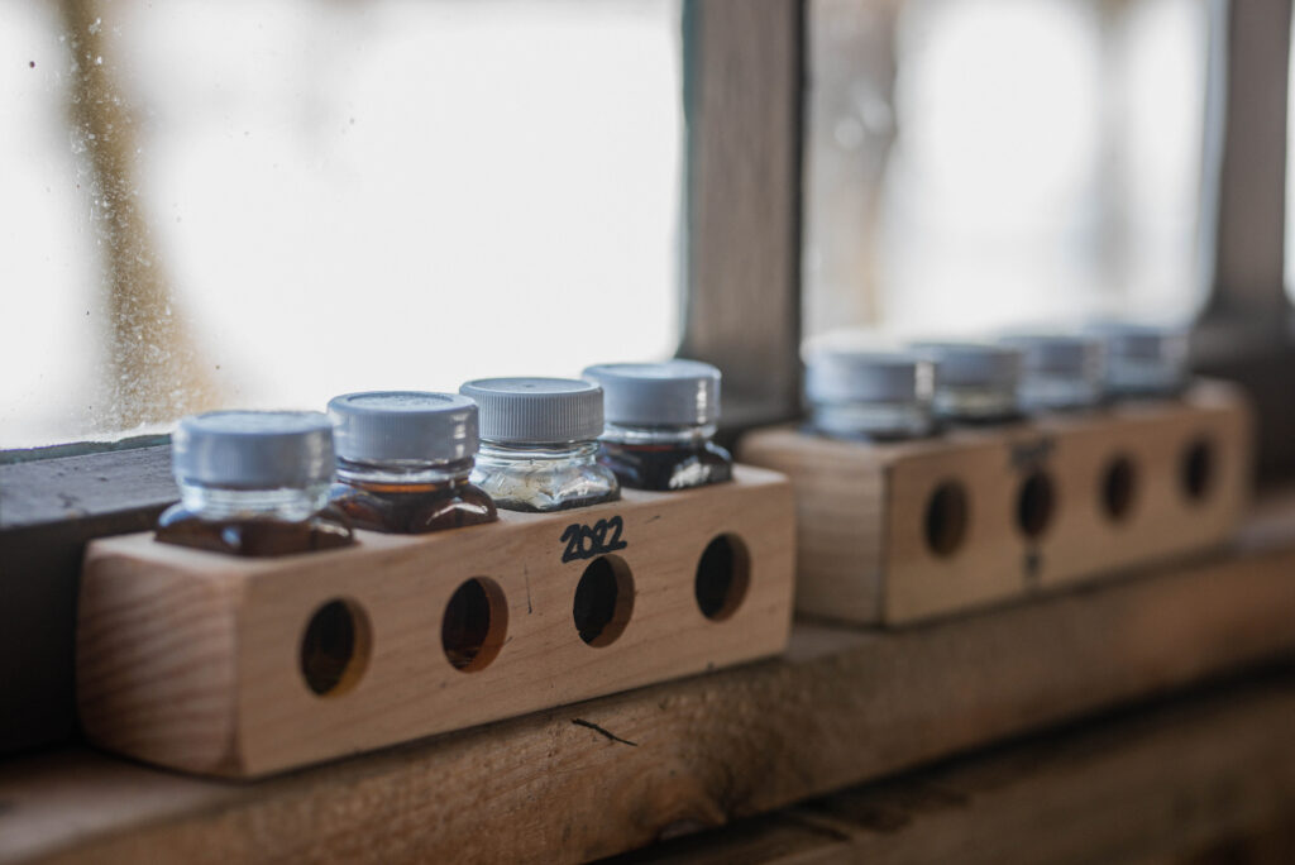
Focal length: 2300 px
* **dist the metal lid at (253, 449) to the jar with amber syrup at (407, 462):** 1.8 inches.
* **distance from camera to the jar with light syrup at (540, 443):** 23.6 inches.
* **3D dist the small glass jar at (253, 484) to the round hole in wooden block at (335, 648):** 2.1 inches.
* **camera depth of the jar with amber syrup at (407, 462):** 22.4 inches.
